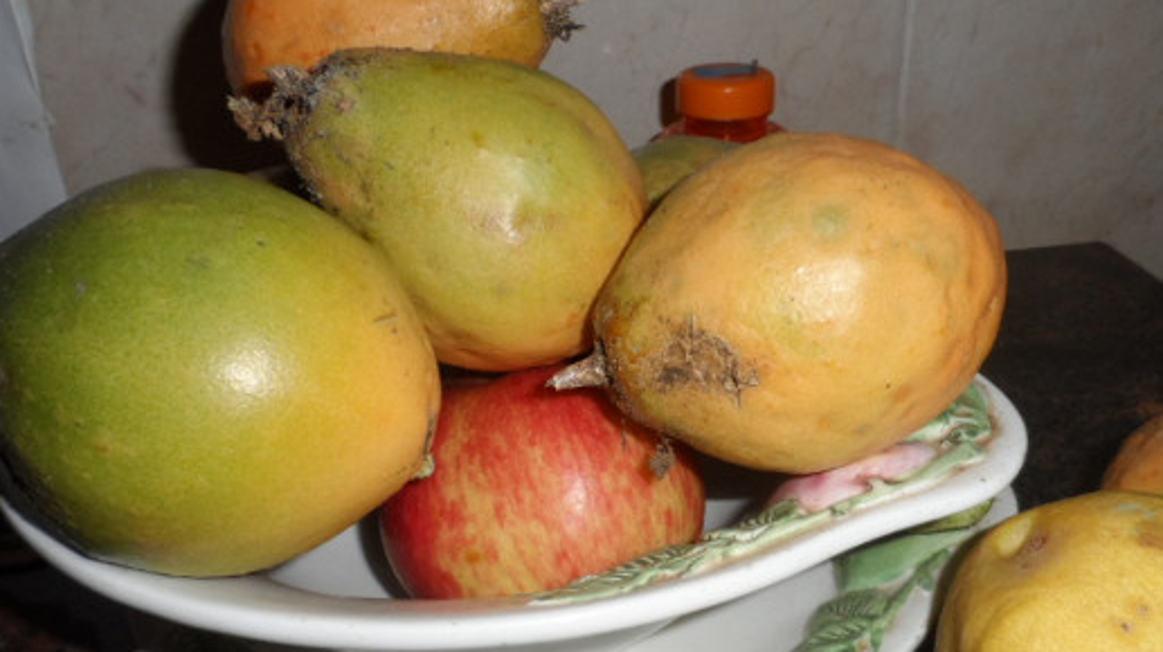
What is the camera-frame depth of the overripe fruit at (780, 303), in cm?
26.4
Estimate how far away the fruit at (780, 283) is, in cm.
26.4
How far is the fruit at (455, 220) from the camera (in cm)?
27.4
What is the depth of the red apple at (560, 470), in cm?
23.6
